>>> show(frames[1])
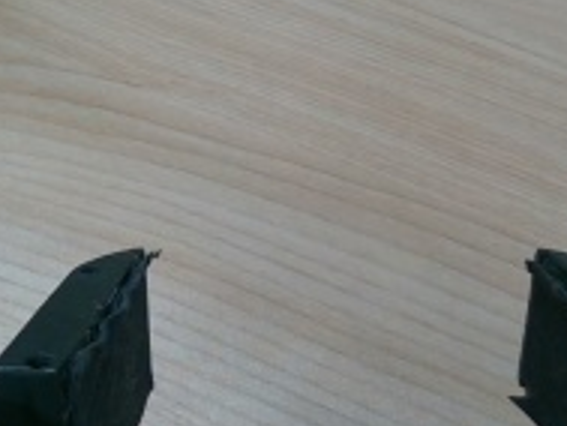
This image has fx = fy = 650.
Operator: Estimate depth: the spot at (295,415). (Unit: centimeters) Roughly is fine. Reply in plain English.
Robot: The range from the camera to the spot at (295,415) is 15 centimetres.
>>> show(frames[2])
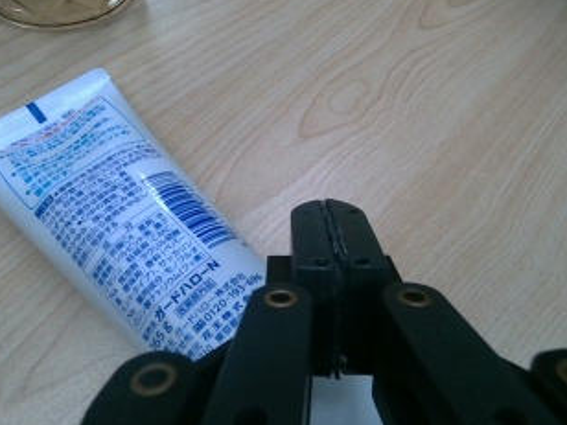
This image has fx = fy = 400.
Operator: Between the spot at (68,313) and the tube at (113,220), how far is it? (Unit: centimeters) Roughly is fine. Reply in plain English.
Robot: The tube at (113,220) and the spot at (68,313) are 4 centimetres apart.
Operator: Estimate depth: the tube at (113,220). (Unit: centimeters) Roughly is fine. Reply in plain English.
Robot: The camera sees the tube at (113,220) at a depth of 11 centimetres.
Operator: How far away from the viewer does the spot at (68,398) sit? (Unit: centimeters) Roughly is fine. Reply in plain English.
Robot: The depth of the spot at (68,398) is 11 centimetres.
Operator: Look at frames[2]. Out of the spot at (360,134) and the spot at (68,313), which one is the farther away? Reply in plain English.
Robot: For the spot at (360,134) versus the spot at (68,313), the deeper object is the spot at (360,134).
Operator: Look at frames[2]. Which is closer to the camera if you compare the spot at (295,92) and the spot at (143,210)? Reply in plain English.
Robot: Looking at the spot at (295,92) and the spot at (143,210), the camera sits closer to the spot at (143,210).
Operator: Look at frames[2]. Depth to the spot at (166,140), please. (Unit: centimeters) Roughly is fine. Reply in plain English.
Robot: The camera sees the spot at (166,140) at a depth of 16 centimetres.
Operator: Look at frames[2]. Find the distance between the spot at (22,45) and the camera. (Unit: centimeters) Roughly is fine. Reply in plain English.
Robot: The estimated depth of the spot at (22,45) from the camera is 17 centimetres.
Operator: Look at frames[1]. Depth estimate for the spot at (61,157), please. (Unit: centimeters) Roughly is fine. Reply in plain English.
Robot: The distance from the camera to the spot at (61,157) is 19 centimetres.
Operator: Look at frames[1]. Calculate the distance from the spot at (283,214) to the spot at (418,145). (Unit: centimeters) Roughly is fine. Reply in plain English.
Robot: The spot at (283,214) and the spot at (418,145) sit about 5 centimetres from each other.
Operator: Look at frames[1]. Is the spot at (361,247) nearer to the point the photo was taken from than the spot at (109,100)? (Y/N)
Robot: Y
